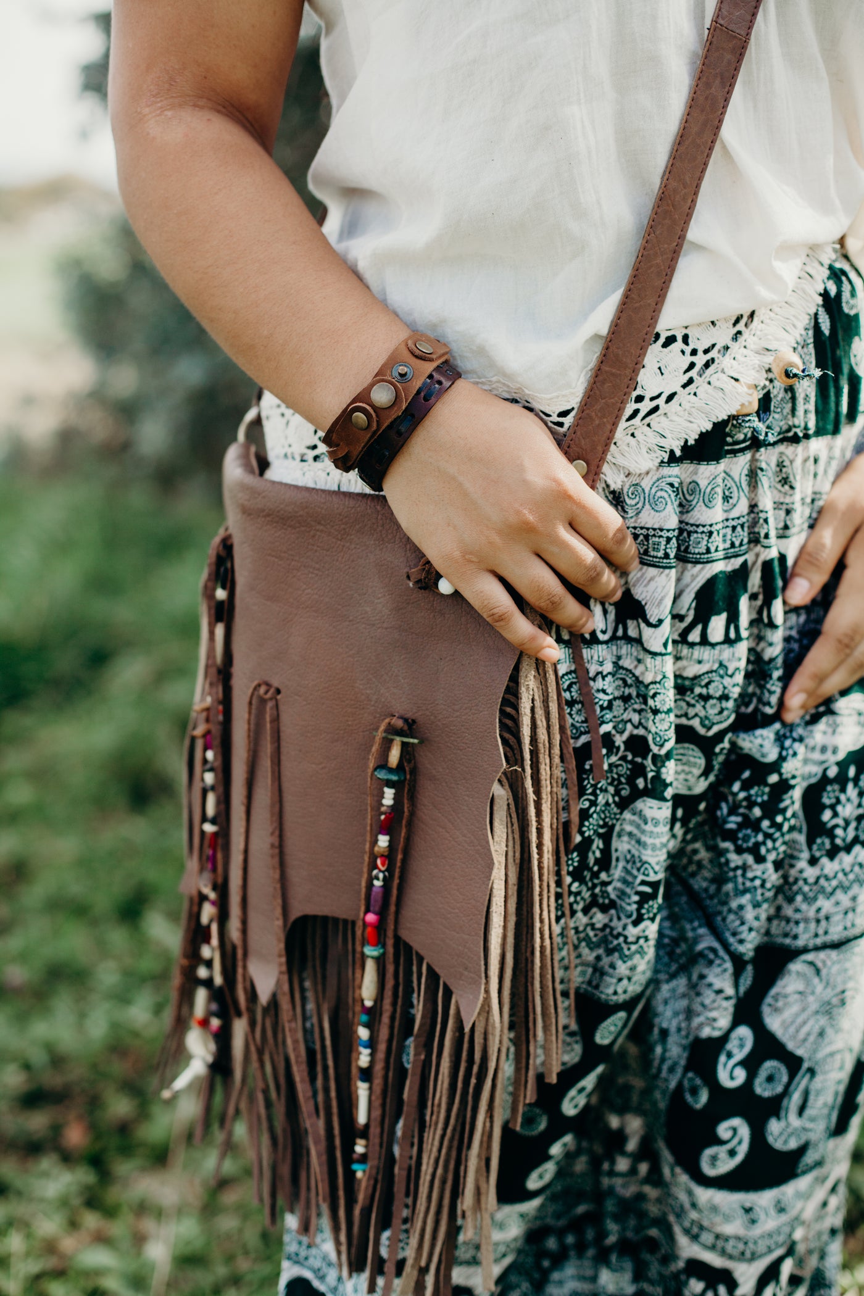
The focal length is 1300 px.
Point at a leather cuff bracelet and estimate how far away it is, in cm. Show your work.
Pixel: (382, 398)
Edges: (331, 461), (434, 339)
Span in the image = √((434 - 331)² + (461 - 339)²) = 160 px
Physical span ≈ 6.3 cm
Depth = focal length · physical span / span in the image = 1300 · 6.3 / 160 = 51.2 cm
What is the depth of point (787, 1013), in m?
0.612
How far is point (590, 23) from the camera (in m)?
0.489
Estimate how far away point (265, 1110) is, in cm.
63.4
